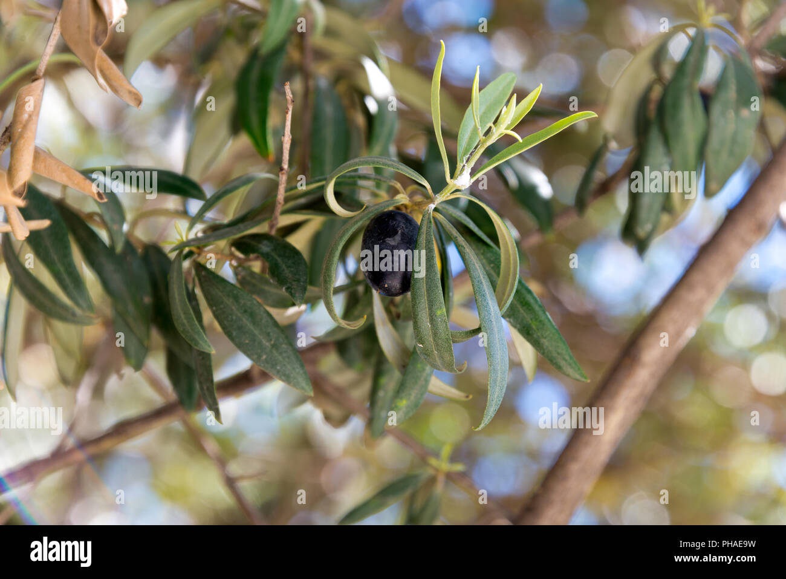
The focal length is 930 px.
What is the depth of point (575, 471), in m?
0.35
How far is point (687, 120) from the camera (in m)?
0.35
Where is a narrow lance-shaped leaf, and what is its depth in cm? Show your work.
Position in the image: (486, 323)
Opposite edges: (442, 216), (495, 413)
Apparent span = √((495 - 442)² + (413 - 216)²) = 204 px
Real span ≈ 5.0 cm
Depth = focal length × real span / apparent span = 930 × 5.0 / 204 = 22.8 cm
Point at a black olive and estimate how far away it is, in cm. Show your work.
Position in the image: (389, 253)
Opposite edges: (386, 295), (392, 211)
Apparent span = √((392 - 386)² + (295 - 211)²) = 84 px
Real span ≈ 2.2 cm
Depth = focal length × real span / apparent span = 930 × 2.2 / 84 = 24.4 cm
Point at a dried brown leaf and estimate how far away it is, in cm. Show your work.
Position in the image: (23, 135)
Opposite edges: (16, 193), (34, 80)
Apparent span = √((34 - 16)² + (193 - 80)²) = 114 px
Real span ≈ 2.8 cm
Depth = focal length × real span / apparent span = 930 × 2.8 / 114 = 22.8 cm
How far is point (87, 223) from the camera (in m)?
0.34
